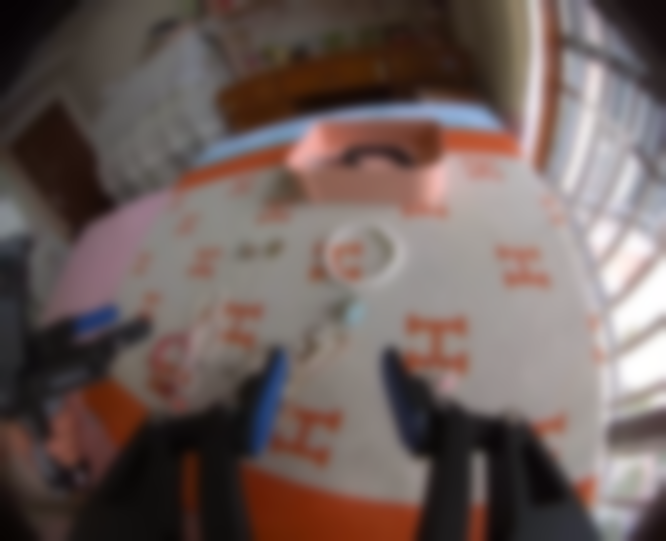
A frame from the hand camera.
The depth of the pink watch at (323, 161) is 30.9 cm.
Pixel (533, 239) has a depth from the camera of 19.0 cm.
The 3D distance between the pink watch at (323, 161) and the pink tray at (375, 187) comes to 10.8 cm.
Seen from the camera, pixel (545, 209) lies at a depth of 20.2 cm.
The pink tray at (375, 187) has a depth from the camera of 24.3 cm.
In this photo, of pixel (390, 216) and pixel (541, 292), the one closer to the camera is pixel (541, 292).
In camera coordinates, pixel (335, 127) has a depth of 31.3 cm.
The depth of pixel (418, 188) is 22.7 cm.
